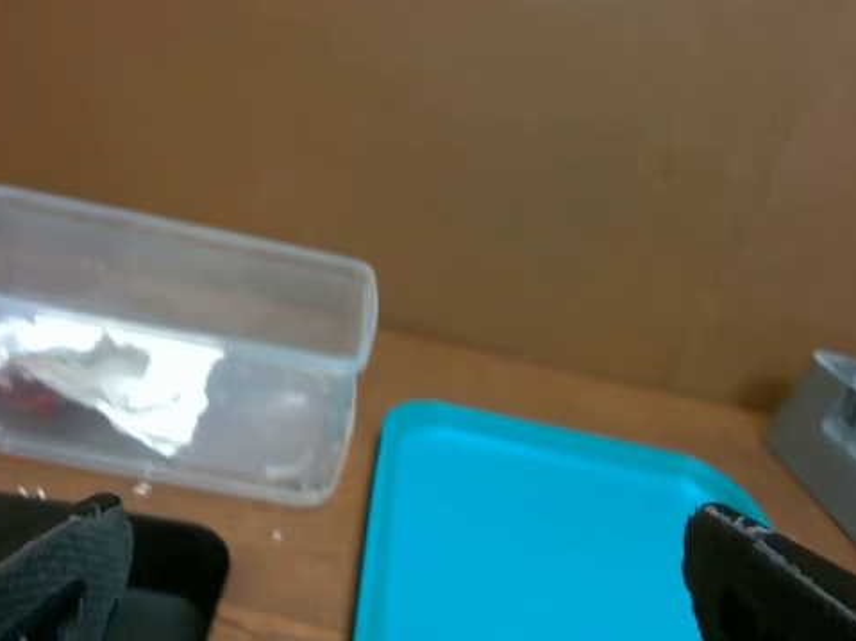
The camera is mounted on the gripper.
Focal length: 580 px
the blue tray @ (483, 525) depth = 38.6 centimetres
